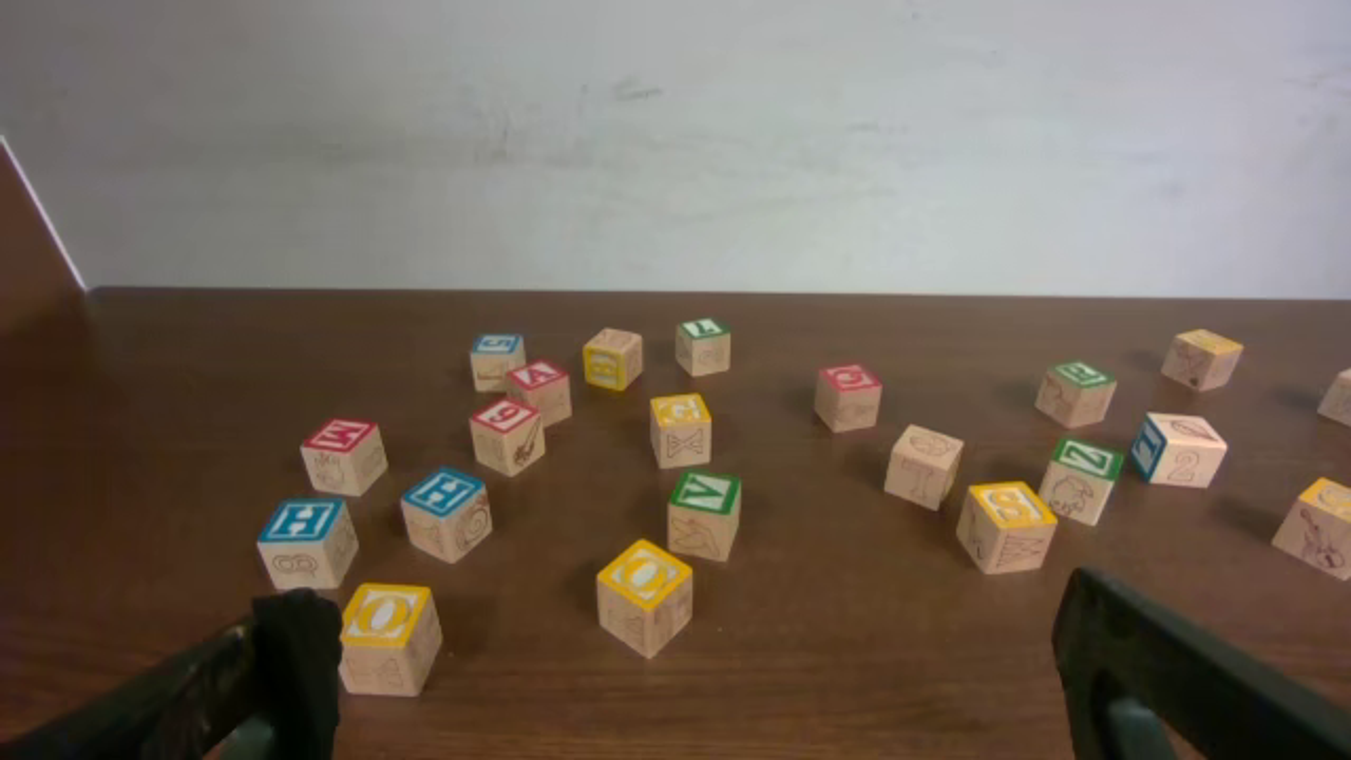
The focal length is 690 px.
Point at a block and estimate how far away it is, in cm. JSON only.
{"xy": [644, 583], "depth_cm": 28.7}
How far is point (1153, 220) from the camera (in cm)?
59.7
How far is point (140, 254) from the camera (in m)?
0.624
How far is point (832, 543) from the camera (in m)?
0.353
